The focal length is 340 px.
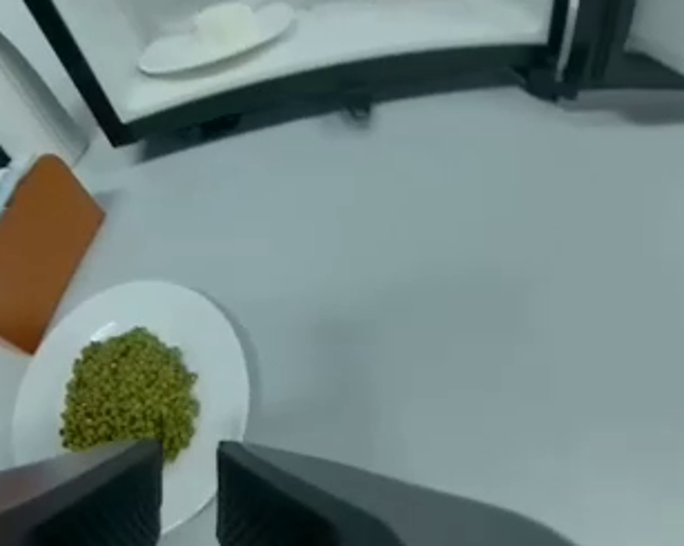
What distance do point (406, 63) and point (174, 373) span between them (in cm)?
28.8

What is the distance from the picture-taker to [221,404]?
0.154 metres

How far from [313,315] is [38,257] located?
0.639 feet

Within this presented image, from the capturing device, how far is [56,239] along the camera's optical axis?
0.185 meters

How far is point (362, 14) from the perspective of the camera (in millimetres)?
290

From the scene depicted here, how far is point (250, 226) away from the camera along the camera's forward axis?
230 mm

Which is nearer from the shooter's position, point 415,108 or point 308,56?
point 308,56

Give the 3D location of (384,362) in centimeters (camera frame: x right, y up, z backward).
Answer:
(2.3, -4.5, -17.7)

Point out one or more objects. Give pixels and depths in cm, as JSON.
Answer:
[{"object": "plate", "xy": [215, 339], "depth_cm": 17.1}]

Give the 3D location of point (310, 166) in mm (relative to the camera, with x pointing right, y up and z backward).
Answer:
(-21, 84, -263)

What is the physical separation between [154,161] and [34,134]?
151mm

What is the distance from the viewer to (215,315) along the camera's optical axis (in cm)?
17.7

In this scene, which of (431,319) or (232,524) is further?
(431,319)

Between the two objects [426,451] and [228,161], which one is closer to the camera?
[426,451]

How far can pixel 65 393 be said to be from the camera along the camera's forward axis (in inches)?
5.79

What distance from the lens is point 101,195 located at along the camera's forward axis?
0.261 metres

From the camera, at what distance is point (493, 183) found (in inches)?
9.77

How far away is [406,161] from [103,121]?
0.821 feet
